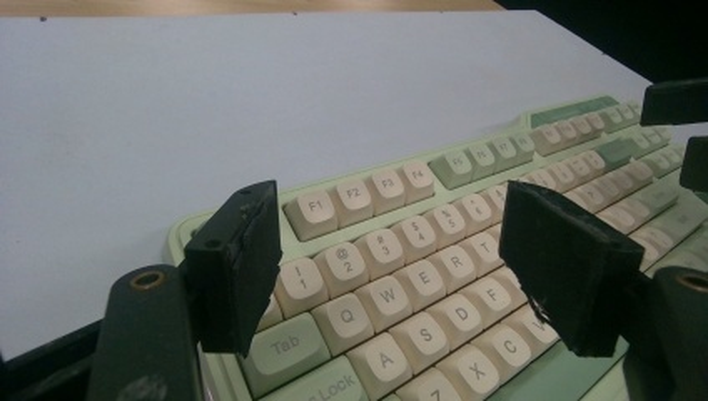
[request] Which is nearer to us in this shot, the keyboard at (x=401, y=179) or pixel (x=341, y=360)? Reply in plain English.
[reply] Between the keyboard at (x=401, y=179) and pixel (x=341, y=360), the one more in the foreground is pixel (x=341, y=360).
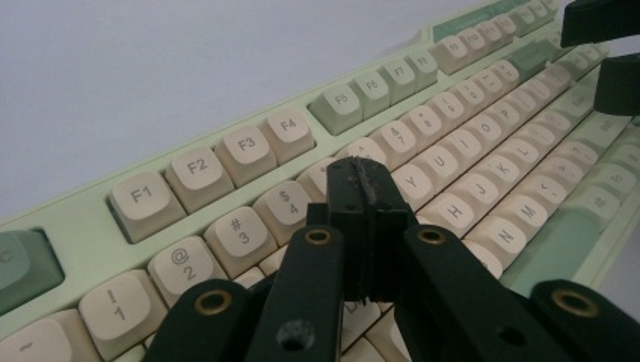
[request] Which is nearer to us in this shot, pixel (x=210, y=73) or the keyboard at (x=227, y=151)? Reply in plain English.
[reply] Between pixel (x=210, y=73) and the keyboard at (x=227, y=151), the one more in the foreground is the keyboard at (x=227, y=151).
